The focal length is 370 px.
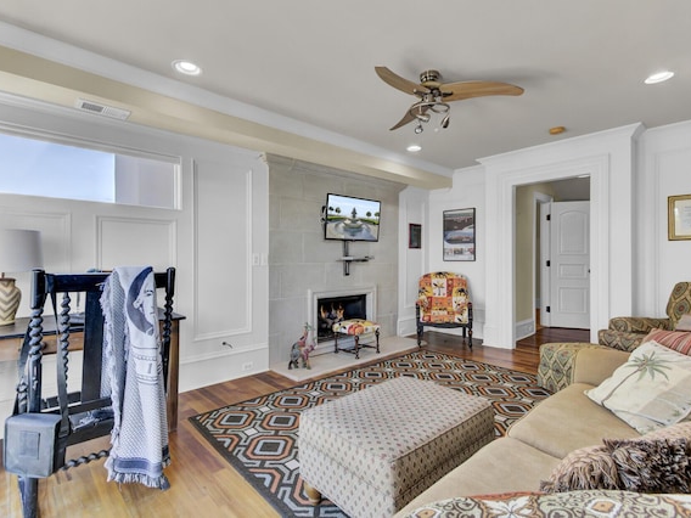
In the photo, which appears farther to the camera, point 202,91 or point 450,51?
point 202,91

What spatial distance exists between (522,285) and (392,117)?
3338 mm

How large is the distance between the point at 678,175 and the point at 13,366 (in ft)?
18.7

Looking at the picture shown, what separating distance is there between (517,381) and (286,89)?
10.4 feet

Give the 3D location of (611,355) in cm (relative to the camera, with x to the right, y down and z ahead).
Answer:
(151, 55, 206)

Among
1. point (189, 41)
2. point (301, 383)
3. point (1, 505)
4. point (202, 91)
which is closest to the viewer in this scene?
point (1, 505)

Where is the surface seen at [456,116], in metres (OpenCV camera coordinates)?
(1.00, -1.28, 3.28)

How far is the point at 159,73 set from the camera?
2.57 metres

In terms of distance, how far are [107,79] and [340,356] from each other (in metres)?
3.25

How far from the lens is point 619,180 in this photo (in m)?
3.60

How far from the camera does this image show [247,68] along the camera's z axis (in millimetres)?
2496

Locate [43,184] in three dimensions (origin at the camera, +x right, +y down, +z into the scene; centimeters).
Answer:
(-211, -52, 264)

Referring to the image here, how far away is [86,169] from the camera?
2824 mm

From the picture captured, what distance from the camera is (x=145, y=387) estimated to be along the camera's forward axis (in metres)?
1.75

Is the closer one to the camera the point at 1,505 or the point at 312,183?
the point at 1,505

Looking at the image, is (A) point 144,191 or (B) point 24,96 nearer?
(B) point 24,96

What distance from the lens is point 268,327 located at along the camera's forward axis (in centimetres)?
387

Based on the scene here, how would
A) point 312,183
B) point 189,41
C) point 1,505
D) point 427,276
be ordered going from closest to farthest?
point 1,505
point 189,41
point 312,183
point 427,276

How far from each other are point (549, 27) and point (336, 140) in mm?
2114

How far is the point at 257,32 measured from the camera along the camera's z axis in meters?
2.11

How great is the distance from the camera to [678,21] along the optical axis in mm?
1940

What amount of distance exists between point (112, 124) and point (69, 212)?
741mm

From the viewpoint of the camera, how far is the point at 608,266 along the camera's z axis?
12.0 feet
